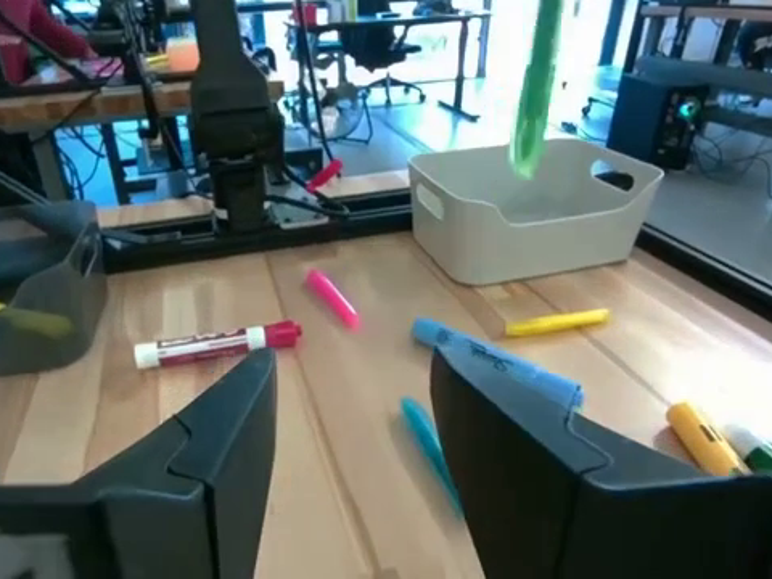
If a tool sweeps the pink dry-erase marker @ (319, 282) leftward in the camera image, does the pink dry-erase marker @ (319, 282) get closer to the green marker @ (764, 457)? no
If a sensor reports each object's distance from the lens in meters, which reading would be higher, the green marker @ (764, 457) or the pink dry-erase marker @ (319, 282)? the pink dry-erase marker
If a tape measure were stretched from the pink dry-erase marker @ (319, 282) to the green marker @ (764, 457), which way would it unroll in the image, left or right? right
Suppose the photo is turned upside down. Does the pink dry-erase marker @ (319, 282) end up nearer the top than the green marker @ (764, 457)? no
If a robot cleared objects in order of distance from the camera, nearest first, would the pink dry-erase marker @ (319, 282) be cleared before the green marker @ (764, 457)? no
